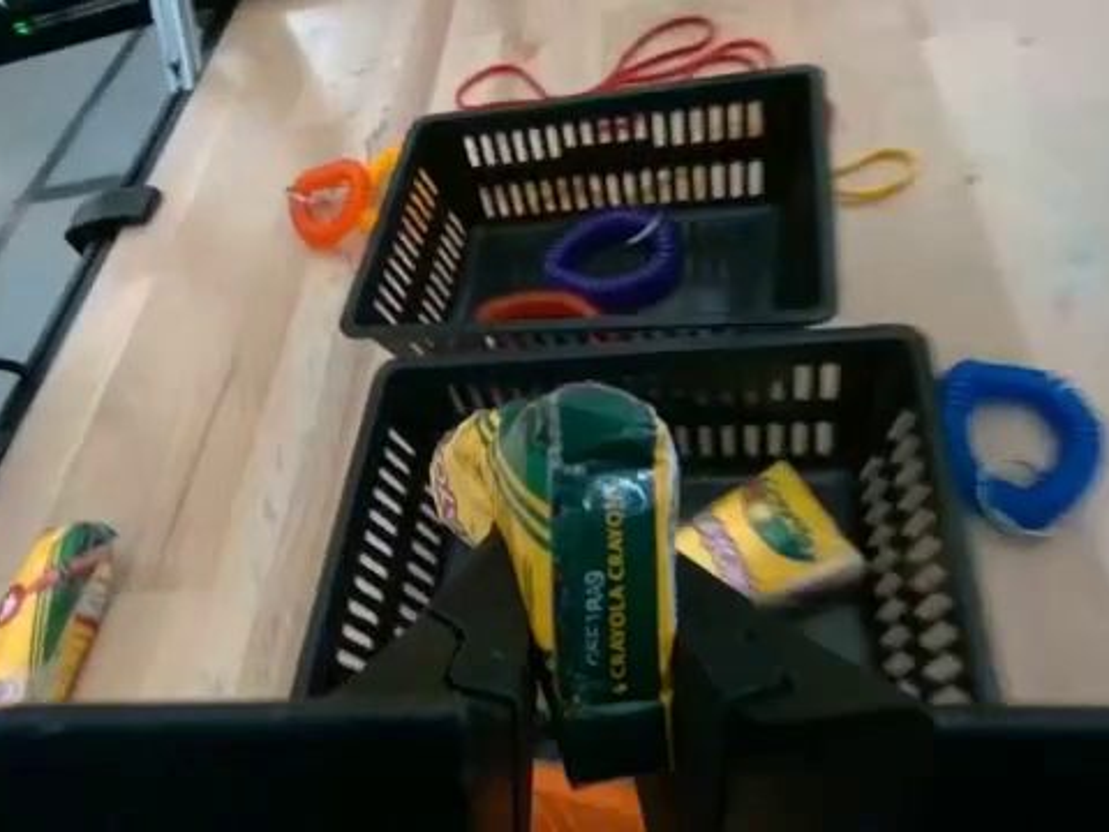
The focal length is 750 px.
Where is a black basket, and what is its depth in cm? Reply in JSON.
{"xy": [708, 149], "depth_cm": 28.7}
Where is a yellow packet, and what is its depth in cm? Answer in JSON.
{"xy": [763, 539], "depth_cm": 20.2}
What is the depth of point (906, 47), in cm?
32.8
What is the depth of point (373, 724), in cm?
3.5
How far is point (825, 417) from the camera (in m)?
0.218
